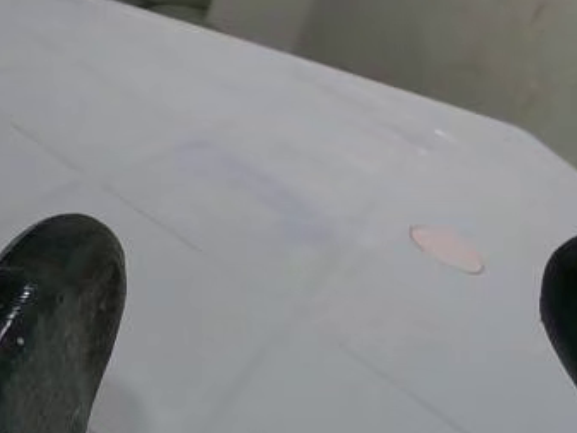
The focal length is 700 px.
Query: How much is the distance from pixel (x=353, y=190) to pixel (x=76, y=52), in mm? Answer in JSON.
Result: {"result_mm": 226}
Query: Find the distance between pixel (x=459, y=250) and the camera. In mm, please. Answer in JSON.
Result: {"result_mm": 446}
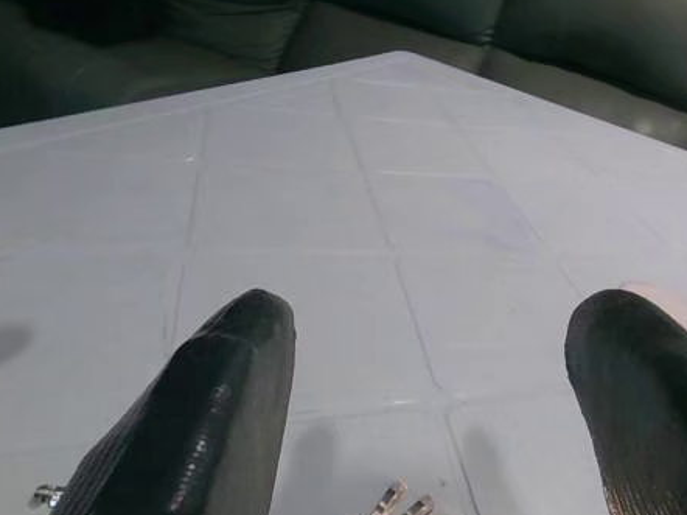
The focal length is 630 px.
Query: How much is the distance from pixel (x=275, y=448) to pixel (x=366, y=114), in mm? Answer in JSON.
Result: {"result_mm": 490}
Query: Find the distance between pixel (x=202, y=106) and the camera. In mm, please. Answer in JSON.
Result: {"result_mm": 488}
